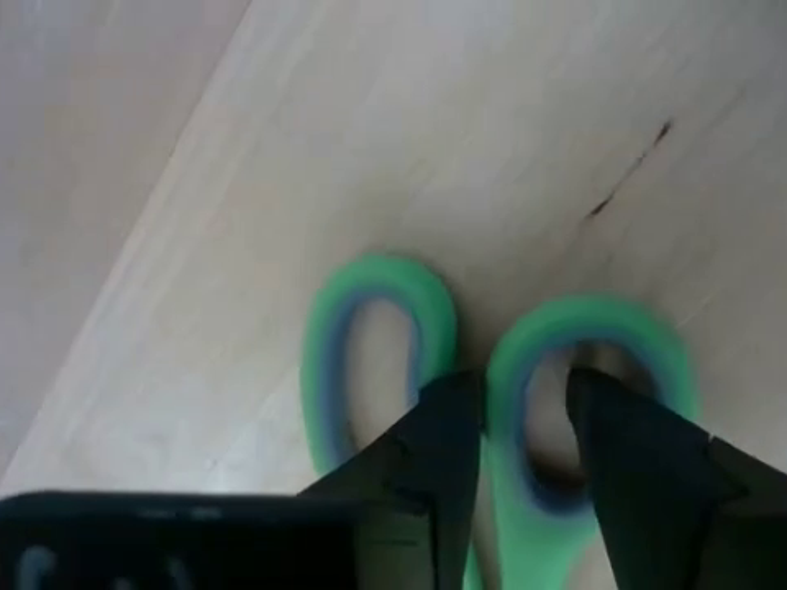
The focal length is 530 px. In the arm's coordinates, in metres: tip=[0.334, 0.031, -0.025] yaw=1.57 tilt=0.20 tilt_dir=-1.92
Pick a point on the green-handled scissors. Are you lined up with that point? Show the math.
Green-handled scissors: pixel (546, 517)
Going straight down, the gripper lands at: (517, 392)
Error right in the picture ≈ 0.008 m
Error up in the picture ≈ -0.019 m
Picture right, in the arm's axes = (cos(yaw), sin(yaw)) = (cos(1.57), sin(1.57)) = (0.001, 1.000)
Picture up, in the arm's axes = (-sin(yaw), cos(yaw)) = (-1.000, 0.001)
Move = error right × picture right + error up × picture up = 0.008 × (0.001, 1.000) + (-0.019) × (-1.000, 0.001) = (0.019, 0.008) m
Target = tip + move = (0.334, 0.031) + (0.019, 0.008) = (0.353, 0.039) m
Length of the move = √(0.019² + 0.008²) = 0.021 m
Lined up (within 0.02 m)? 0.021 ≥ 0.02, so no
